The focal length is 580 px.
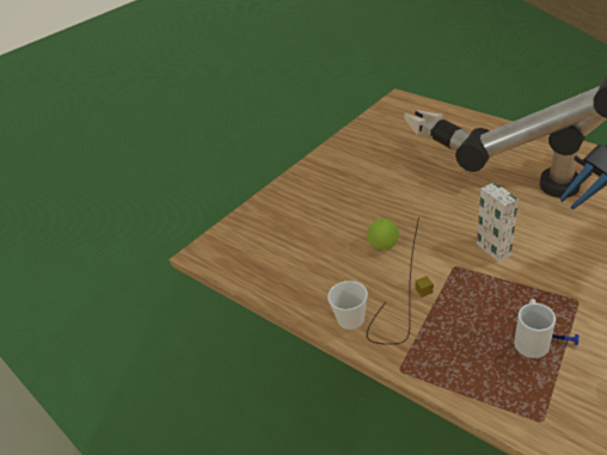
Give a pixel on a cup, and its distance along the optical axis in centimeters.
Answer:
[347, 300], 132.3 centimeters

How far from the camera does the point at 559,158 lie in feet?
4.85

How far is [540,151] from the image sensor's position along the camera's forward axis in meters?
1.71

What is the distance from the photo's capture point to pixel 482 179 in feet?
5.38

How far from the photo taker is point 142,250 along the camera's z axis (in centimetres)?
273.4

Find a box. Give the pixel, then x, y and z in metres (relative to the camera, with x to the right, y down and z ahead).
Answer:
(496, 221), at (0.455, -0.015, 1.321)

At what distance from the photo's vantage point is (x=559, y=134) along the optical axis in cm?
142.4

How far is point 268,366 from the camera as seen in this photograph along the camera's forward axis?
2.12 m

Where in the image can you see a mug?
(533, 338)

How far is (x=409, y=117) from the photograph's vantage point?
5.531 feet
